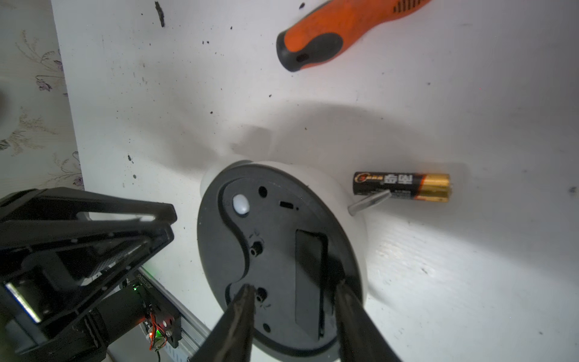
Query: Estimate how far from the lens the point at (x=74, y=104) is. Answer in m.
Result: 0.385
Query: Are the camera and the point at (x=196, y=278) separated by more than 0.1 m? Yes or no?
Result: yes
Query: Compute the depth of the point at (x=90, y=68) in camera coordinates. Answer in m.
Result: 0.318
Query: Can you tell how far the battery at (x=403, y=187) is from the camera in m?
Result: 0.113
